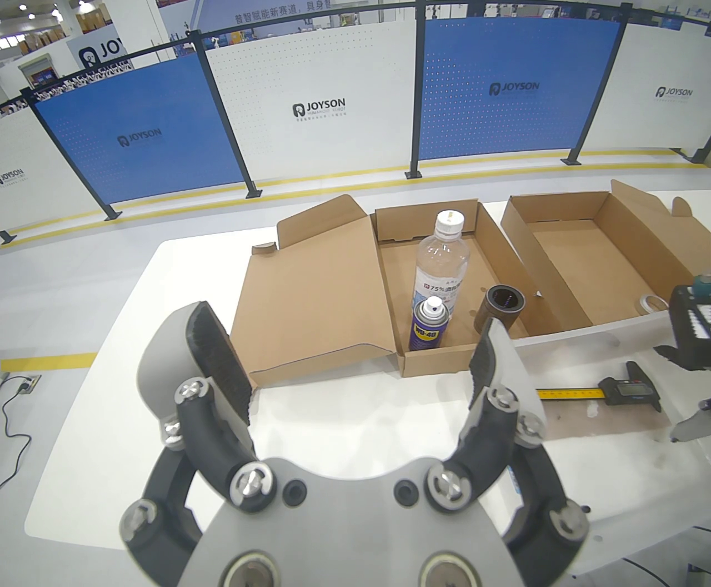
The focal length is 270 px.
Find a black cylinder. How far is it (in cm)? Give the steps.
Location: (500, 308)
Edge pixels: (481, 304), (515, 320)
Size in pixels = √((515 − 481)² + (320 − 304)²) = 38 px
True size ≈ 4.8 cm
Distance = focal length × true size / size in pixels = 270 × 4.8 / 38 = 34.1 cm
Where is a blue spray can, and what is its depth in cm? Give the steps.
Location: (427, 328)
Edge pixels: (411, 322), (446, 326)
Size in pixels = √((446 − 411)² + (326 − 322)²) = 35 px
True size ≈ 4.2 cm
Distance = focal length × true size / size in pixels = 270 × 4.2 / 35 = 32.4 cm
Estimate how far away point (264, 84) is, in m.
1.867
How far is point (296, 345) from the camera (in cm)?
39.1
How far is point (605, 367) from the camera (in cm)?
35.2
